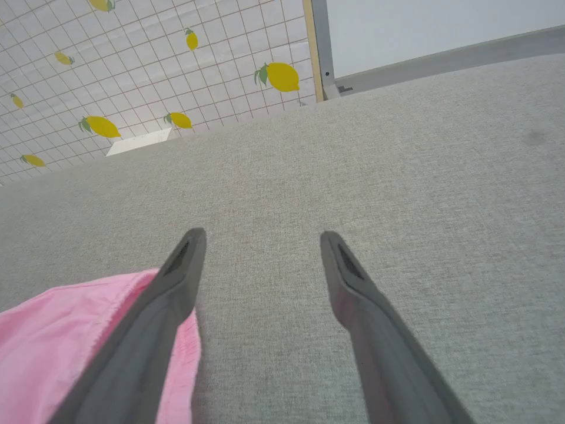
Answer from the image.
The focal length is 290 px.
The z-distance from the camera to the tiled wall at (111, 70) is 739 mm.
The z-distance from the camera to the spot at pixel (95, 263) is 237 mm.
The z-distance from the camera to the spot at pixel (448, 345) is 152 mm.
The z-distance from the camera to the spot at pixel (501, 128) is 250 mm.
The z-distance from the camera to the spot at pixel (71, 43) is 681 mm.
